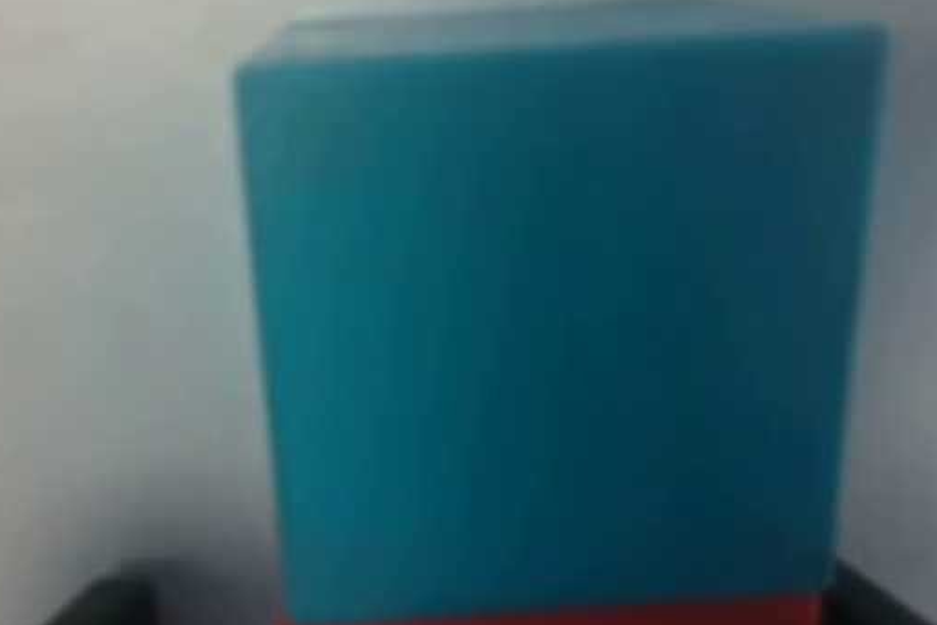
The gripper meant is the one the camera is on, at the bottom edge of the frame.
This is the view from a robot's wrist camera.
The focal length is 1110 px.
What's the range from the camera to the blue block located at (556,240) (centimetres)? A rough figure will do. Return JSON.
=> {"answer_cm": 8}
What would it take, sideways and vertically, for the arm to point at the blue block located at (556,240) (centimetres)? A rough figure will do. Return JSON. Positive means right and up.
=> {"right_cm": 1, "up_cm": 5}
